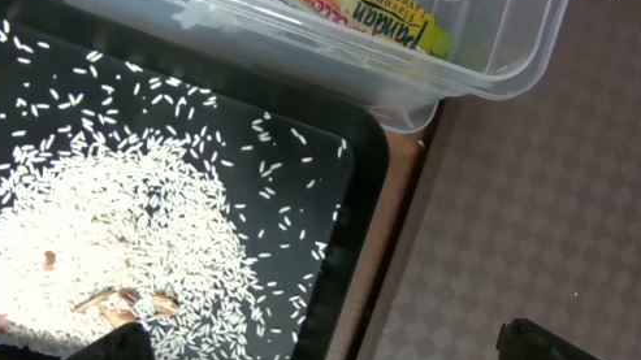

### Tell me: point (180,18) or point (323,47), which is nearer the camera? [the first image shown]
point (323,47)

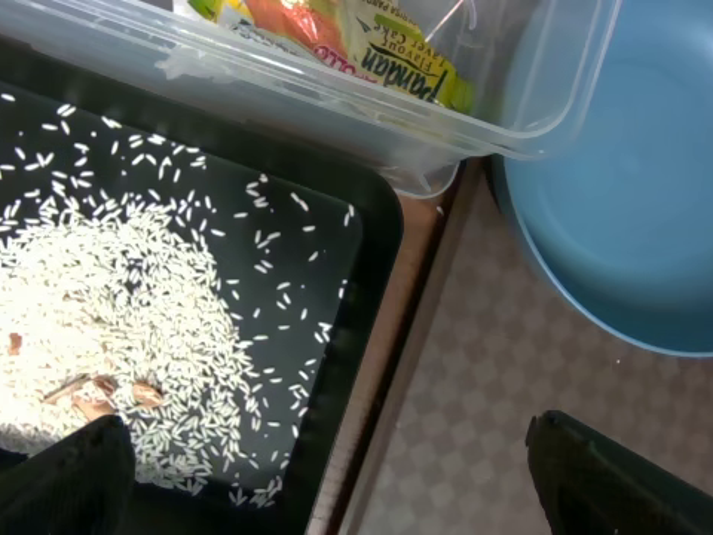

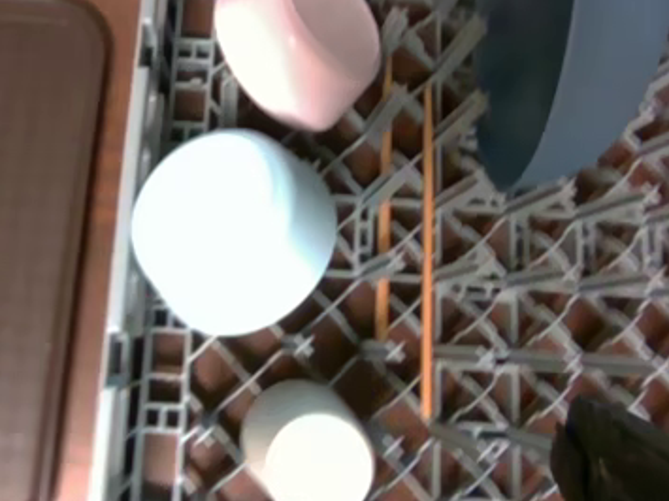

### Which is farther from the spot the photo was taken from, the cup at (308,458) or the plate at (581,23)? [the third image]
the cup

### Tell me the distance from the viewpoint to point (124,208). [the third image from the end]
~23.5 centimetres

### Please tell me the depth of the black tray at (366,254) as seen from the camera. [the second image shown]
~24.9 centimetres

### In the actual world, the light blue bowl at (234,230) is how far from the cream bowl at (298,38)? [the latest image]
~12.7 centimetres

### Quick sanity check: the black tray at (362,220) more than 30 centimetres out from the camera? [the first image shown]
no

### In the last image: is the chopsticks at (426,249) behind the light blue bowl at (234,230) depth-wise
yes

